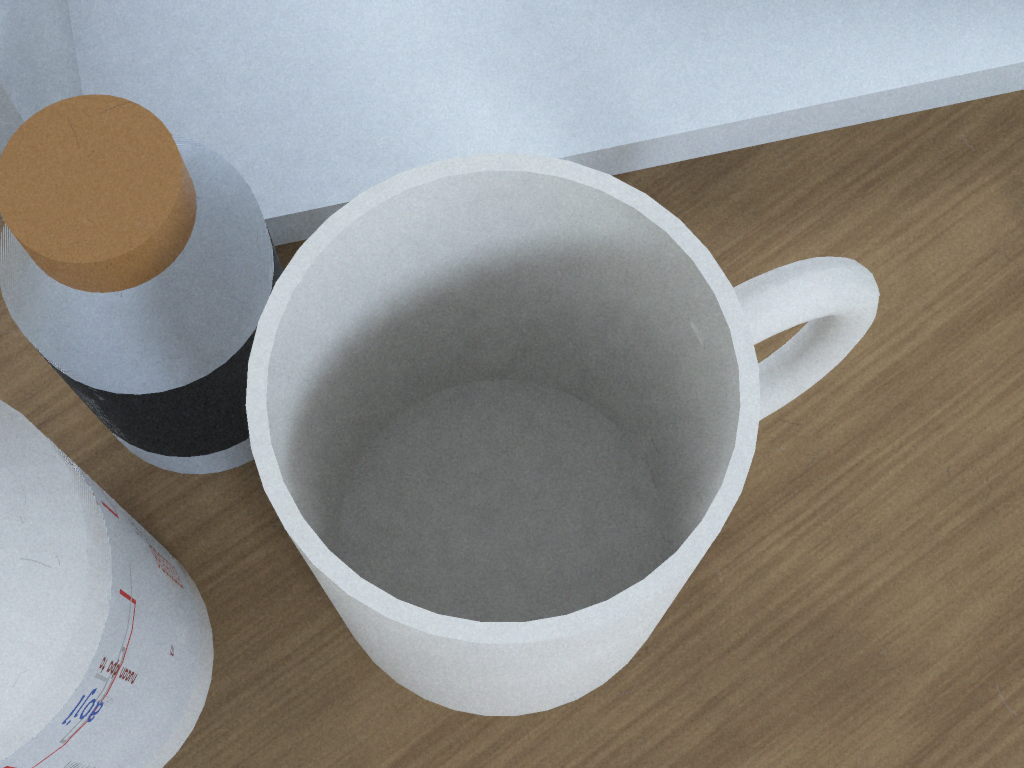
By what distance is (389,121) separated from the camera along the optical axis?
1.114 ft

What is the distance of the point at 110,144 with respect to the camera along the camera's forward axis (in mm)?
244

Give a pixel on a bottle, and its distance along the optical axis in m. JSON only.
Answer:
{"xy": [137, 275], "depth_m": 0.247}

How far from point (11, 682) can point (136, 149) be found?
87 mm

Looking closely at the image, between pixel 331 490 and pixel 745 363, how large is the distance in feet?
0.364

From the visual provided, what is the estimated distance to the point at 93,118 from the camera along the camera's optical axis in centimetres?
24.5

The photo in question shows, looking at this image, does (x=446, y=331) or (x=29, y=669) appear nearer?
(x=29, y=669)

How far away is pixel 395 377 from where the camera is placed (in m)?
0.306

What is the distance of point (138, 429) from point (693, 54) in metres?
0.152

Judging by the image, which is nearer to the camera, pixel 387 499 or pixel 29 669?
pixel 29 669

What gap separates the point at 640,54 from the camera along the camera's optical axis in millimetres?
345

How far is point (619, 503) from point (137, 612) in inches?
4.49

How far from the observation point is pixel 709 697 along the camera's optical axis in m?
0.316

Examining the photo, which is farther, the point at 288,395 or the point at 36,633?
the point at 288,395

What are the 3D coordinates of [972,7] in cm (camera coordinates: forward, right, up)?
(35.0, 10.8, 8.8)

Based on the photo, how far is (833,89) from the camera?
13.50 inches

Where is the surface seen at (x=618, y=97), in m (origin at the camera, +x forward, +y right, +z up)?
(0.342, 0.024, 0.065)

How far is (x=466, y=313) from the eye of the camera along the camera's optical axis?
0.290 m
